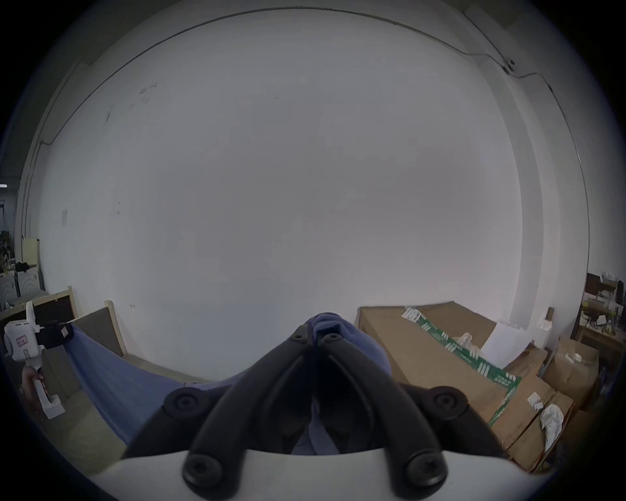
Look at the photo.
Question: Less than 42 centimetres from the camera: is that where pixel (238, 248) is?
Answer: No

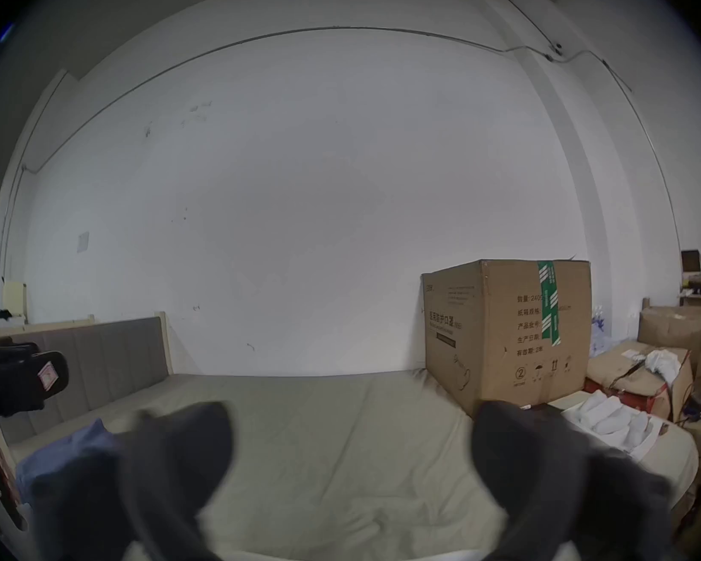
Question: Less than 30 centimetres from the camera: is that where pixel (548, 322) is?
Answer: No

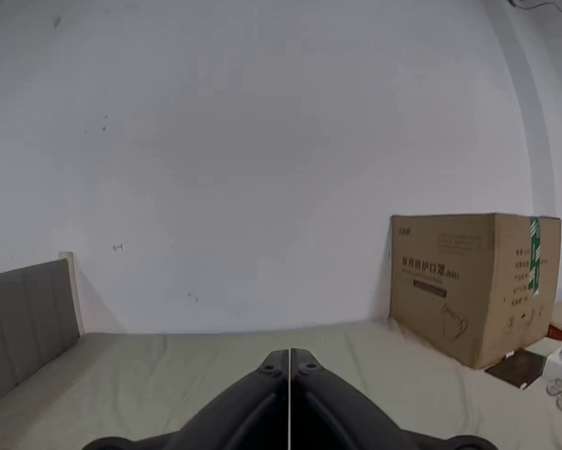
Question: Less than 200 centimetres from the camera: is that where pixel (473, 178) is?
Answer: Yes

